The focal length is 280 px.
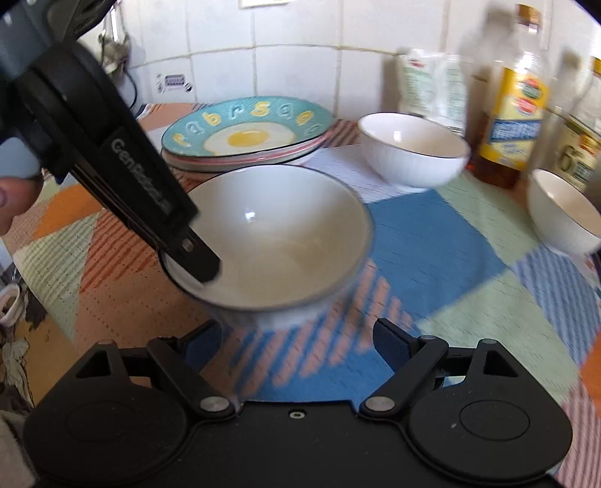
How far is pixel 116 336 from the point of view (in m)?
0.160

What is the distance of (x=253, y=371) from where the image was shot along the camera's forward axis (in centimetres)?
15.0

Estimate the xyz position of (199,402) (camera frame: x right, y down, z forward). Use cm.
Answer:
(-2.3, 3.3, 5.6)

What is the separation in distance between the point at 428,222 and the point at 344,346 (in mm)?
152

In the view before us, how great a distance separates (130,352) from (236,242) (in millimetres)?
120

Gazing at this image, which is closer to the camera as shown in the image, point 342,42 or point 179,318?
point 179,318

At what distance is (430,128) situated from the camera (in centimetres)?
27.6

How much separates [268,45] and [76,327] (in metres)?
0.473

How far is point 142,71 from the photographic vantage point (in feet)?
1.556

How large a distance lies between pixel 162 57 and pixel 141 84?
115 millimetres

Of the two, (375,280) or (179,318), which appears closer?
(179,318)

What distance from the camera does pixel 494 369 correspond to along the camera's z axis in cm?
7.0

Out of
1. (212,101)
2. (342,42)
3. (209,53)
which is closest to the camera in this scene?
(342,42)

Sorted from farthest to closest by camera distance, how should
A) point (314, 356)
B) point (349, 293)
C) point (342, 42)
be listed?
point (342, 42) → point (349, 293) → point (314, 356)

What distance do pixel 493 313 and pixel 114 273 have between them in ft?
1.013

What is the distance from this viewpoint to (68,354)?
0.145m

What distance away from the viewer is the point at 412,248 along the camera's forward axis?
21.7cm

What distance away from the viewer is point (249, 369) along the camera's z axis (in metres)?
0.151

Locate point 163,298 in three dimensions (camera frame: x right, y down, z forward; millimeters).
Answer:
(-98, 28, 184)

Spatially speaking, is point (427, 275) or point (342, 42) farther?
point (342, 42)

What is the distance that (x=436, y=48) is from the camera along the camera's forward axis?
0.267m

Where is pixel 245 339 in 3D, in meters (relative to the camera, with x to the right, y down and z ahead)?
(-0.033, 0.049, 0.165)

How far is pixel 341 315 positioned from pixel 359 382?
0.046m
